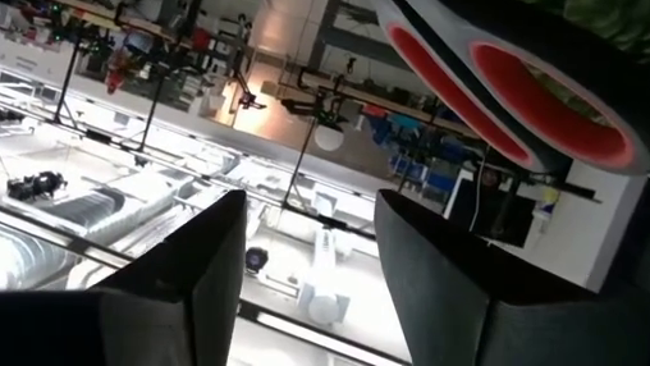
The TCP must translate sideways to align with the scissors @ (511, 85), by 4.6 centimetres to the right.
